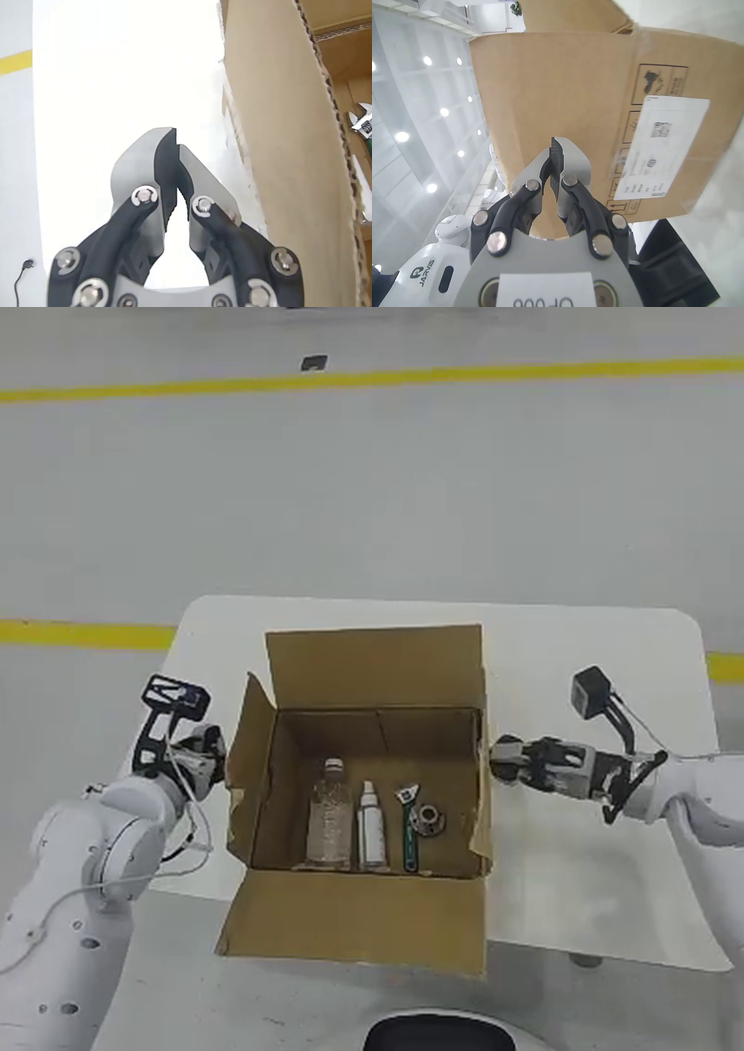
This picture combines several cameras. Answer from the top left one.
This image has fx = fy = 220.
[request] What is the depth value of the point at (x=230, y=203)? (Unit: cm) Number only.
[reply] 9.5
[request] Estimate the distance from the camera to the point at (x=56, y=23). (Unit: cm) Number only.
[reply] 39.4
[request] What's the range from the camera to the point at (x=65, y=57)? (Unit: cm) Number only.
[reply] 38.4
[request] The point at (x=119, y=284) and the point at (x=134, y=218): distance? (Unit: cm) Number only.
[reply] 2.3
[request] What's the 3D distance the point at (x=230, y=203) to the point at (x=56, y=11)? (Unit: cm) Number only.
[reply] 49.8
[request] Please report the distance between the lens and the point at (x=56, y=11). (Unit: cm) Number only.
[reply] 39.7
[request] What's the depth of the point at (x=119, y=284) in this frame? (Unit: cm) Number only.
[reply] 6.4
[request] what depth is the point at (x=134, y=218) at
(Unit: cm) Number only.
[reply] 8.1
